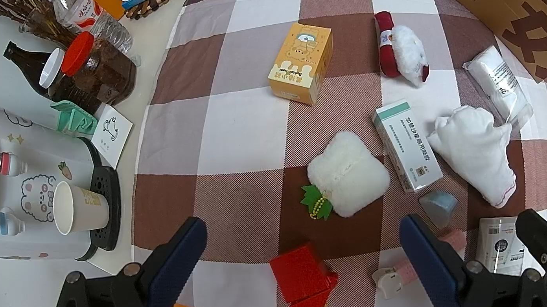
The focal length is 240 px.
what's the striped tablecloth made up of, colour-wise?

it's checkered, not striped, in brown and white

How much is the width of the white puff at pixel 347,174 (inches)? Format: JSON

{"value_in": 2.4}

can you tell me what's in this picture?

a gripper's dark fingers reach over a cloth-covered table with small boxes, soft white items and a red object, with jars and bottles off to the left.

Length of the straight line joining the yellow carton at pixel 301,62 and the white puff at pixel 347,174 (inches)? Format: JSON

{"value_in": 4.7}

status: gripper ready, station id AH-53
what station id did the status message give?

the station id is AH-53.

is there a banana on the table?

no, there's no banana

